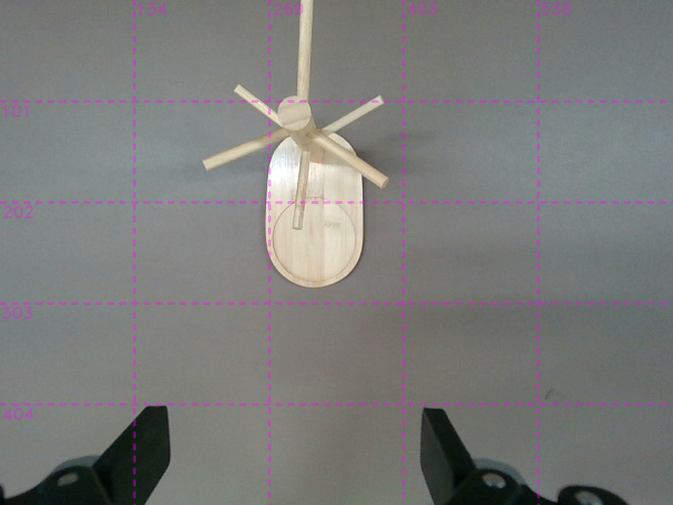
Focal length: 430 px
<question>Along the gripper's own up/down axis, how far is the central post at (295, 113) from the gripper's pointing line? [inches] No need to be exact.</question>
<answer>up: 6</answer>
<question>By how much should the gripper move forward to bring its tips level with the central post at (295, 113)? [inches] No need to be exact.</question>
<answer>6</answer>
